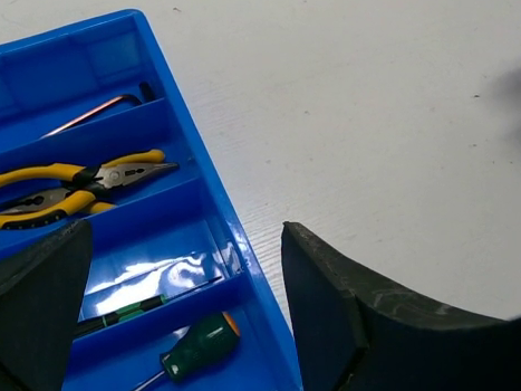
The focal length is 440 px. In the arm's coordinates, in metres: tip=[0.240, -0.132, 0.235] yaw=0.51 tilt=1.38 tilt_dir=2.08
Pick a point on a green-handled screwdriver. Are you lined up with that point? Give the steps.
Green-handled screwdriver: pixel (210, 340)
Where the gripper would land if lowered vertically: (189, 330)
Gap right in the image: about 0.015 m
Gap up in the image: about -0.007 m
Image right, in the arm's axes = (cos(yaw), sin(yaw)) = (cos(0.51), sin(0.51)) = (0.873, 0.488)
Image up, in the arm's axes = (-sin(yaw), cos(yaw)) = (-0.488, 0.873)
Move = gap right * image right + gap up * image up = 0.015 * (0.873, 0.488) + (-0.007) * (-0.488, 0.873) = (0.017, 0.001) m
Goal = tip + move = (0.240, -0.132) + (0.017, 0.001) = (0.257, -0.131) m
Distance to move = sqrt(0.017^2 + 0.001^2) = 0.017 m
Lined up (within 0.02 m)? 0.017 < 0.02, so yes
